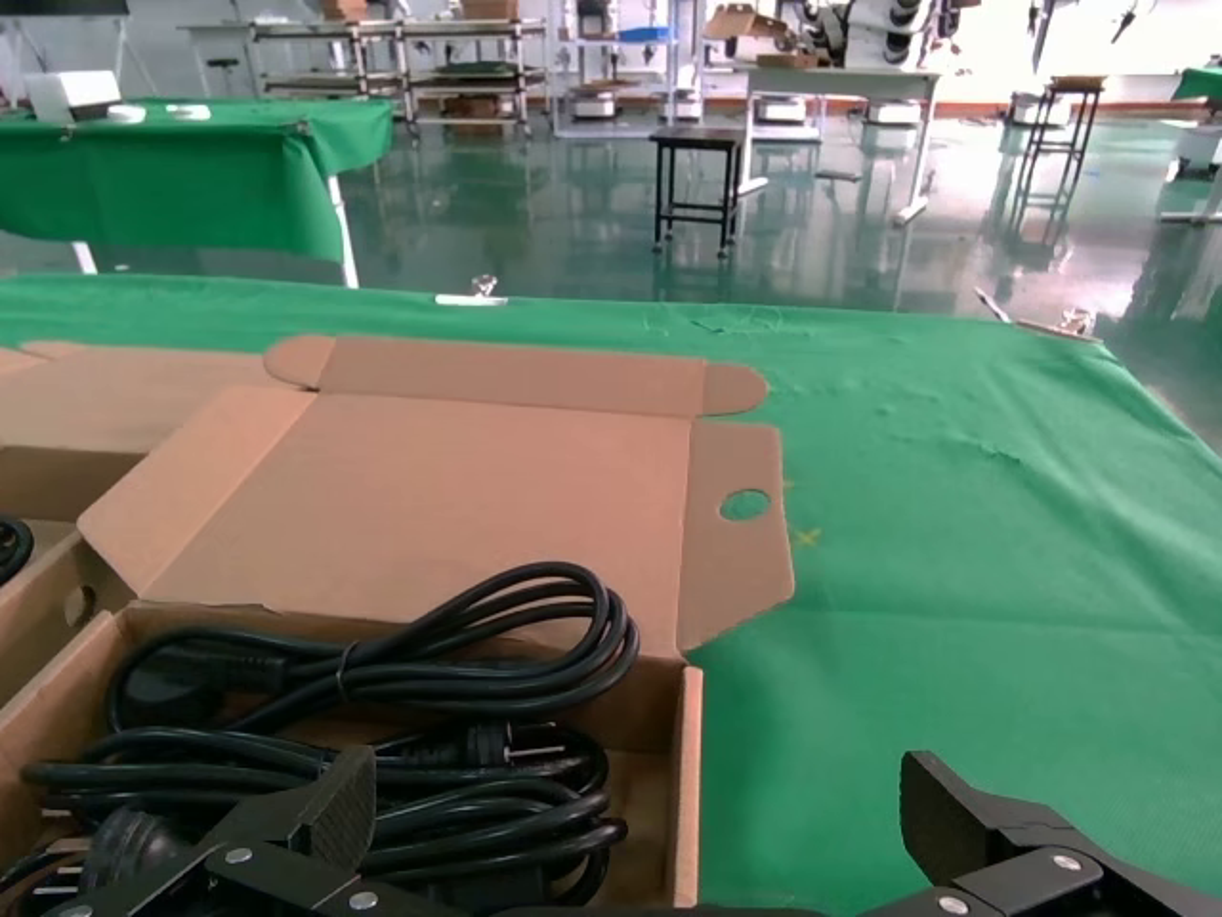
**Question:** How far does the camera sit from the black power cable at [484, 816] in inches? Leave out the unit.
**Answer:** 9.2

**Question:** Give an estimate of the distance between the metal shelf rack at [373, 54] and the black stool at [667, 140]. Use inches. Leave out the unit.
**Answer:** 140.1

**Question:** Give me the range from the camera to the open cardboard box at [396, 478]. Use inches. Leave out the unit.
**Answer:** 15.3

